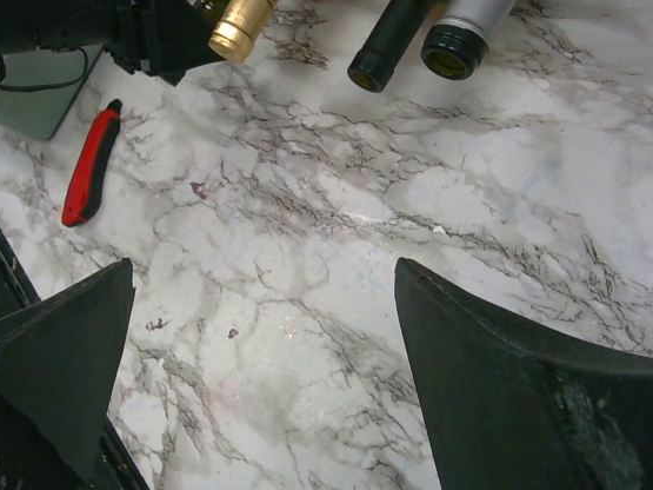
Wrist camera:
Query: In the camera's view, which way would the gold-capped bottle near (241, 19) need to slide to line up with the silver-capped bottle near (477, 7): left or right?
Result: right
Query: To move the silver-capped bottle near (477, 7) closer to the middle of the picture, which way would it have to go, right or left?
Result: left
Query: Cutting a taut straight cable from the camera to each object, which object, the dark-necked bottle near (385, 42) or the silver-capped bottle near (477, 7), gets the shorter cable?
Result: the silver-capped bottle
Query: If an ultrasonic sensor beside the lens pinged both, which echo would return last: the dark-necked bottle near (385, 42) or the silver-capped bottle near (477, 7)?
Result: the dark-necked bottle
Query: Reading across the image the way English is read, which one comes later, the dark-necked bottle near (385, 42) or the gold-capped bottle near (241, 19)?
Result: the dark-necked bottle
